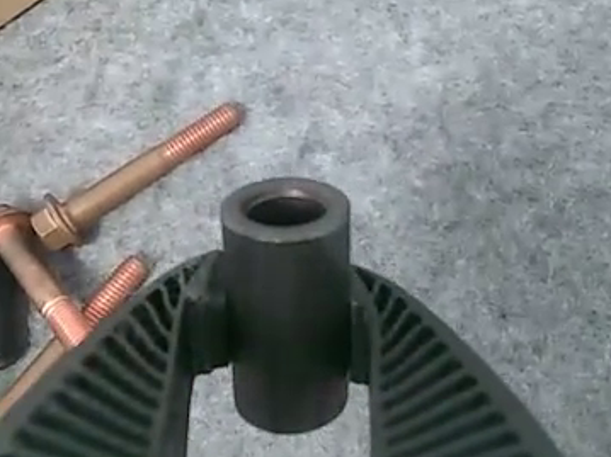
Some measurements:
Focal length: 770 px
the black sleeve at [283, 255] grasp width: 19 millimetres
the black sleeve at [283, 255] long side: 42 millimetres
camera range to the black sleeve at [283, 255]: 112 millimetres
